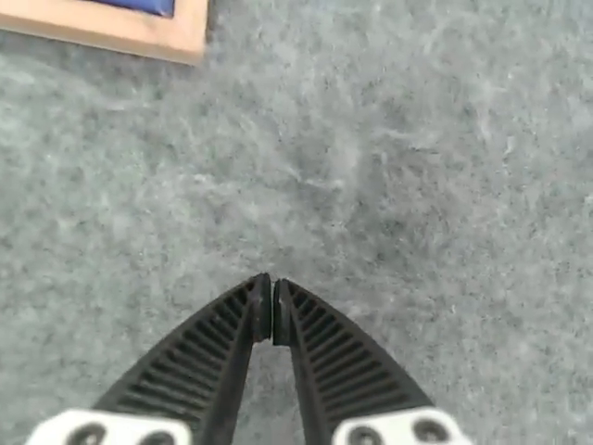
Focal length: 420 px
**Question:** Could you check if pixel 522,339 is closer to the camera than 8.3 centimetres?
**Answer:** no

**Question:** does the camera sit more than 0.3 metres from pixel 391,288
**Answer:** no

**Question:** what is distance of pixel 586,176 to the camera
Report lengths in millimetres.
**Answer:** I'd estimate 190 millimetres.

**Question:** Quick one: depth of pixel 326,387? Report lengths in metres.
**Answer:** That's 0.086 metres.

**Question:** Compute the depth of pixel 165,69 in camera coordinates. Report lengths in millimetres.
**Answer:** About 138 millimetres from the camera.

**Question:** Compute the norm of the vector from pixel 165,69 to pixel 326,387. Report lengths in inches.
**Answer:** Looks like 4.3 inches.

